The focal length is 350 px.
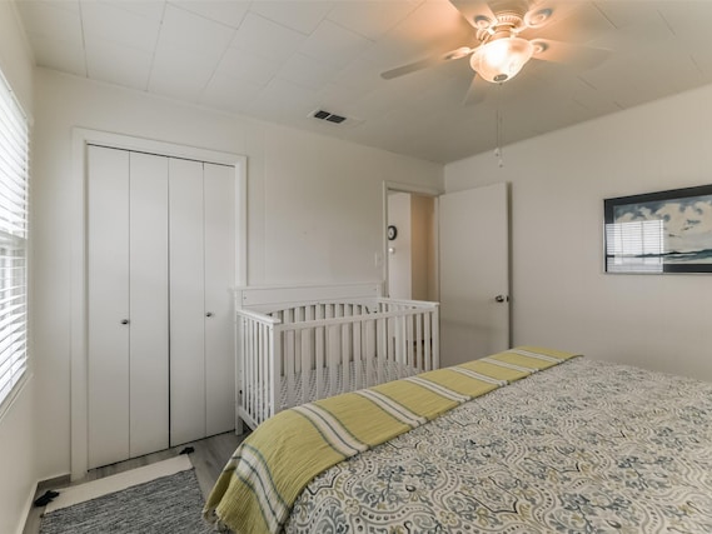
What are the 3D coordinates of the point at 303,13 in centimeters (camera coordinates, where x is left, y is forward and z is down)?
(23, 155, -113)

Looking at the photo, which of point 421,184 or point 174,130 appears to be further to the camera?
point 421,184

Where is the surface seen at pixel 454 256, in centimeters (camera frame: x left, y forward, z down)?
(-106, 372, -11)

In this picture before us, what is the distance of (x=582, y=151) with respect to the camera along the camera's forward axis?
9.24ft

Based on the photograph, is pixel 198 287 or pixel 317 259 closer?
pixel 198 287

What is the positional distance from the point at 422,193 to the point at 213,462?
305cm

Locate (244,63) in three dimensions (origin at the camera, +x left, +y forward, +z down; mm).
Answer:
(620, 1936, -1135)

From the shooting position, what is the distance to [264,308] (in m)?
2.68

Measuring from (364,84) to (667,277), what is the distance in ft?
8.00

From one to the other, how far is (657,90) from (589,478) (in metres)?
2.58

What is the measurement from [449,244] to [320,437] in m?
2.98

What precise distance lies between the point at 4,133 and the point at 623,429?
2.56m

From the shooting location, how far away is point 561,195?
2962 mm

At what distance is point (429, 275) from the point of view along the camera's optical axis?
5256 millimetres

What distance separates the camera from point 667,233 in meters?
2.38

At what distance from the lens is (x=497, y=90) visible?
2.28 meters

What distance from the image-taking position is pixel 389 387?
5.14 feet

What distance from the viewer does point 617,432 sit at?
1.16 m

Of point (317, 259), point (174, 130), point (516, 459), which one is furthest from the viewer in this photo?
point (317, 259)

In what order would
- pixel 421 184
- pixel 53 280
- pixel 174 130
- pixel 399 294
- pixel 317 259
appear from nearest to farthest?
pixel 53 280, pixel 174 130, pixel 317 259, pixel 421 184, pixel 399 294

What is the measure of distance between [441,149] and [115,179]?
2722 millimetres

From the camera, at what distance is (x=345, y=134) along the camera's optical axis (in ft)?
9.87

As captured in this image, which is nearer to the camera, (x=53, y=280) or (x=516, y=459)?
(x=516, y=459)
